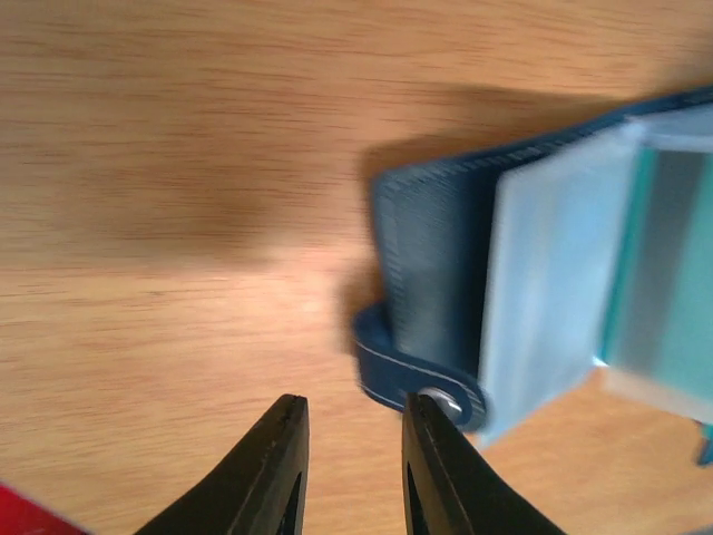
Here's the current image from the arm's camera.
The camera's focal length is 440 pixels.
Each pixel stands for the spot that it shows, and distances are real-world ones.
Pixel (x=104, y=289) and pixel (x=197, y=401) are 46 millimetres apart.
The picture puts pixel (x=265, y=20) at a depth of 96 millimetres.
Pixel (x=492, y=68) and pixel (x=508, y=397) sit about 97 millimetres from each other.
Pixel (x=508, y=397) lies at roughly 136 millimetres from the camera.
